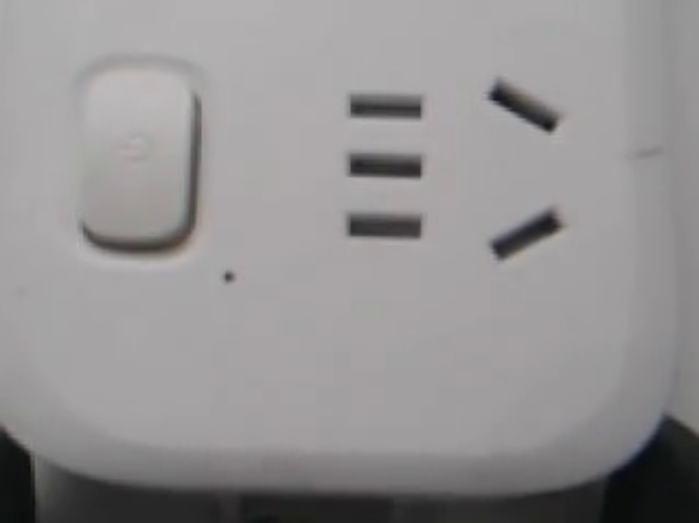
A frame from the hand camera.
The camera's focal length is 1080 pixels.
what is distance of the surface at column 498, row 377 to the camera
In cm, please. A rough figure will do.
Depth: 9 centimetres.

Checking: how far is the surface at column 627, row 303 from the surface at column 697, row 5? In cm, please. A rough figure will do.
The distance is about 7 centimetres.

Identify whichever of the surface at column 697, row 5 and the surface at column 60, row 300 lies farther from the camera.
The surface at column 697, row 5 sits farther back.

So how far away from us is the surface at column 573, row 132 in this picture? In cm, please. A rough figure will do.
Roughly 10 centimetres from the viewpoint.

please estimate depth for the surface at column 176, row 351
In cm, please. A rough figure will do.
About 9 centimetres.

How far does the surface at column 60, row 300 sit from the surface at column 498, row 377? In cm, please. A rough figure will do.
Estimated: 4 centimetres.

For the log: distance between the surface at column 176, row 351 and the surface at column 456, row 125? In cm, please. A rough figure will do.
They're about 3 centimetres apart.

